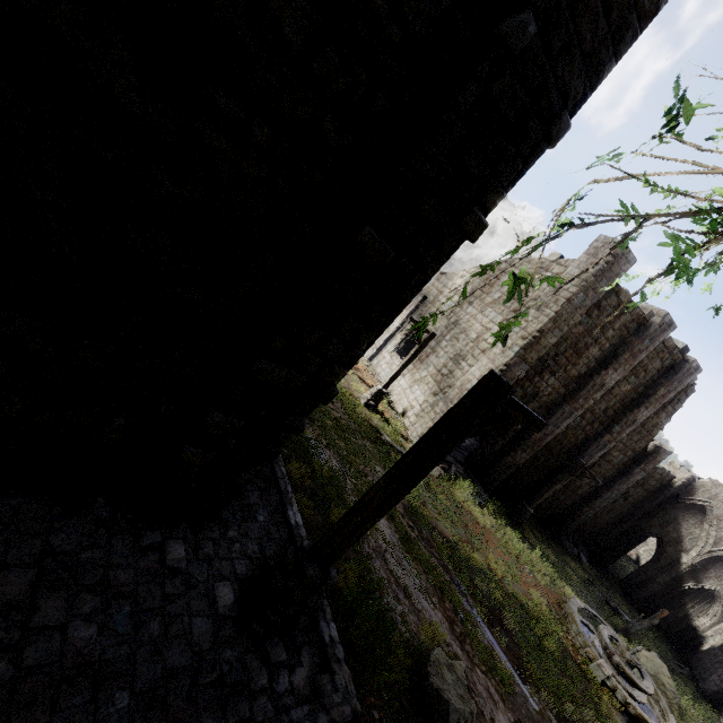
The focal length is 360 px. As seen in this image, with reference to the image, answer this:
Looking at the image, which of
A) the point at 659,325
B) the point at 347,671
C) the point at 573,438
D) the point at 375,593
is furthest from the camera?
the point at 573,438

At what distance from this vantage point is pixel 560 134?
4172 millimetres

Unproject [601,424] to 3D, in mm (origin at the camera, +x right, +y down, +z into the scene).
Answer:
(13478, 3520, 20297)

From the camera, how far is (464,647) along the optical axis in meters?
8.66

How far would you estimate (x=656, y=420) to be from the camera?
21281 millimetres

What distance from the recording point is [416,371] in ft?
69.8

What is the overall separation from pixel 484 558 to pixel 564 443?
10.6 m

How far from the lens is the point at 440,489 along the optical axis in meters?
15.1

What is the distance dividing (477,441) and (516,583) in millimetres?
13896

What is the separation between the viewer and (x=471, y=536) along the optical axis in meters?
13.8

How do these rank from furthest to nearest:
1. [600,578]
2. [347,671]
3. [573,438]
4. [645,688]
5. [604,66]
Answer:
[600,578], [573,438], [645,688], [347,671], [604,66]

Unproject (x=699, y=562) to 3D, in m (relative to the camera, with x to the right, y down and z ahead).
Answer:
(22.74, 13.48, 24.30)

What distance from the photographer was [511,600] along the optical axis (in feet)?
38.5

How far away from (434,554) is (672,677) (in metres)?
16.8

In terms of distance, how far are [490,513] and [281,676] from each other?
48.9ft

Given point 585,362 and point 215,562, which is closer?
point 215,562

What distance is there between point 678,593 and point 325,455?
97.1 feet

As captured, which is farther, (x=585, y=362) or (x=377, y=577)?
(x=585, y=362)

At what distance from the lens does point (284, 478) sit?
25.6 ft

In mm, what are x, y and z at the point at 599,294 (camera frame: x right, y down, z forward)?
(10104, -2856, 15359)

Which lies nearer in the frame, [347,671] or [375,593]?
[347,671]

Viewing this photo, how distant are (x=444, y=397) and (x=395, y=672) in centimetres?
1226

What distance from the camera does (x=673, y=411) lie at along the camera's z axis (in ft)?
69.5
